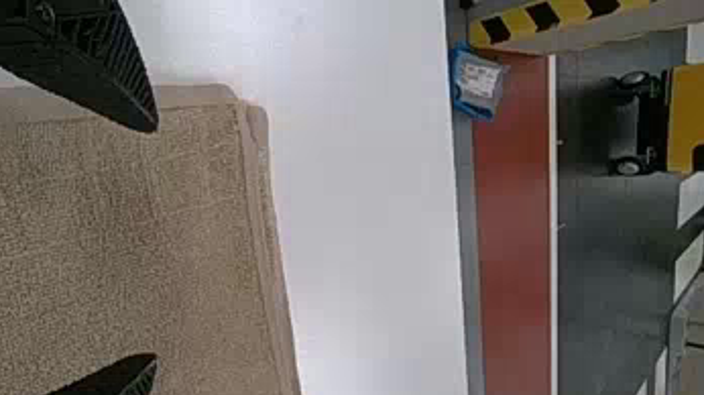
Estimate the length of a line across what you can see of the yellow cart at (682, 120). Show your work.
Actual size ≈ 69.6 cm
Endpoints: (680, 67), (685, 171)
Size in pixels = sqrt((685 - 680)^2 + (171 - 67)^2) = 104 px
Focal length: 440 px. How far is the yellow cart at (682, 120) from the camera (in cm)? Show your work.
Distance from the camera = focal length * actual size / size in pixels = 440 * 69.6 / 104 = 294.5 cm
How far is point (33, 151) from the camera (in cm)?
19.9
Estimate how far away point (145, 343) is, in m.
0.240
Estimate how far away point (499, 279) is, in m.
2.313
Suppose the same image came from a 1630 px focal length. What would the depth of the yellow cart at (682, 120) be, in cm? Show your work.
Distance from the camera = focal length * actual size / size in pixels = 1630 * 69.6 / 104 = 1090.8 cm
